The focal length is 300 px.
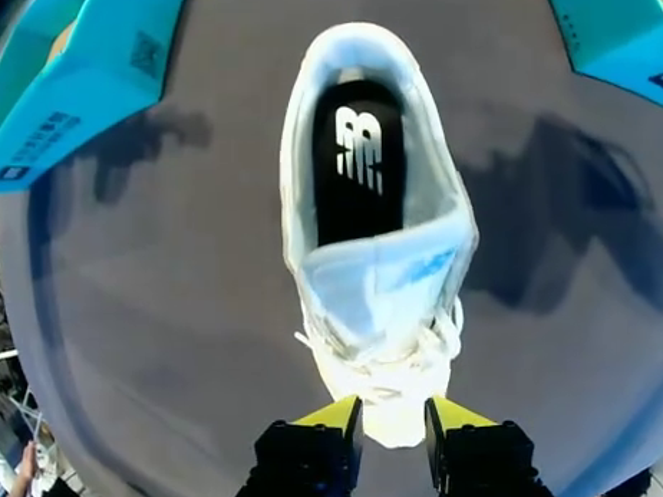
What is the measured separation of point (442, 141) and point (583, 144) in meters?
0.192

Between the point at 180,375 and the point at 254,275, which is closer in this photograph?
the point at 254,275

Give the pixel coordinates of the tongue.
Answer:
(391, 285)

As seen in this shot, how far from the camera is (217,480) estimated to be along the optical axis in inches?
11.49

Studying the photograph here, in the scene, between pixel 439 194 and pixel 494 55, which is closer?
pixel 439 194

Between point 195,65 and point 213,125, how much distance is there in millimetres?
79

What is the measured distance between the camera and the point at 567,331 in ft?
0.720

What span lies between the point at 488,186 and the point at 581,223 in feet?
0.344

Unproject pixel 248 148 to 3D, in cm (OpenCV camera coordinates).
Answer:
(-7.2, -8.4, 24.1)

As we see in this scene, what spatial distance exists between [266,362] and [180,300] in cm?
10.3

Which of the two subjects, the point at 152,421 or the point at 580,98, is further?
the point at 152,421

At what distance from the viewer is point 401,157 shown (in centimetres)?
18.5

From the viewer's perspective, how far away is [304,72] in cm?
13.3

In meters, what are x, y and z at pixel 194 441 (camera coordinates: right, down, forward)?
(-0.182, 0.220, 0.286)

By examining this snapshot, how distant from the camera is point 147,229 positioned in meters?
0.262

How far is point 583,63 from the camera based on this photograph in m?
0.175

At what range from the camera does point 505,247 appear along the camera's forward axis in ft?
0.727

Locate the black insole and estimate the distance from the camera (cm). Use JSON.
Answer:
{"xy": [355, 163], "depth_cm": 19.0}

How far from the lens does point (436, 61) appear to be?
21.3 cm
